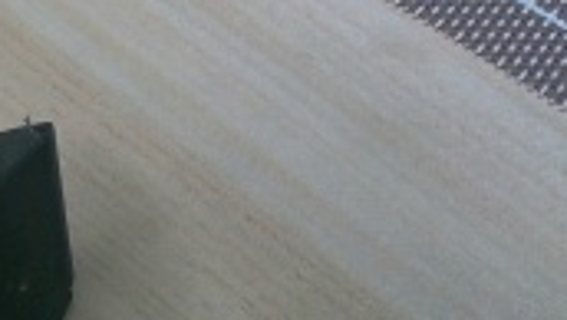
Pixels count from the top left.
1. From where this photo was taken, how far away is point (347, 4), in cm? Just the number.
11.6
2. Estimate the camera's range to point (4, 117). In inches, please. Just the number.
4.5
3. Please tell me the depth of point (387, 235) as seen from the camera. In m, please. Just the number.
0.102
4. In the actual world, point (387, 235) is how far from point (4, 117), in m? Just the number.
0.061
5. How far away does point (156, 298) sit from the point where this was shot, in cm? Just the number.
10.2
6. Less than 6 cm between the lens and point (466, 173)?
No.
